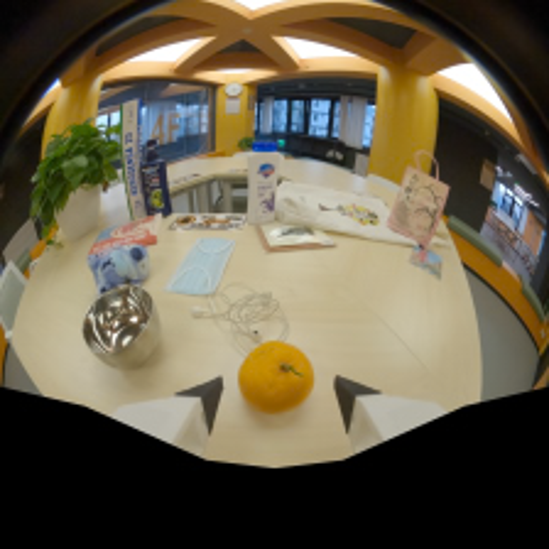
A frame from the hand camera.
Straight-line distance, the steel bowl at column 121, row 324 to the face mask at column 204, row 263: 7.6 inches.
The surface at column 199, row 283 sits 13.5 inches from the camera.
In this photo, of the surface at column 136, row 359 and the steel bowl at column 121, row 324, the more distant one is the steel bowl at column 121, row 324.
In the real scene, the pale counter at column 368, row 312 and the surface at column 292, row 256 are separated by 7.2 inches, point to point.
